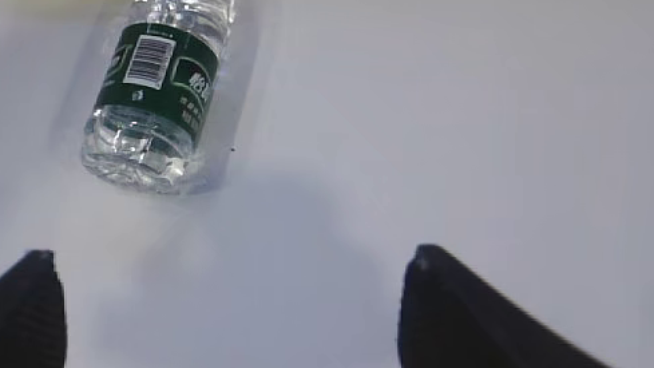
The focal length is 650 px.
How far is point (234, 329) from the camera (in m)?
0.345
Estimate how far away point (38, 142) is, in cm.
41.4
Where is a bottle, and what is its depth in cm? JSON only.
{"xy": [162, 67], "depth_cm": 35.6}
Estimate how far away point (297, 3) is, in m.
0.433
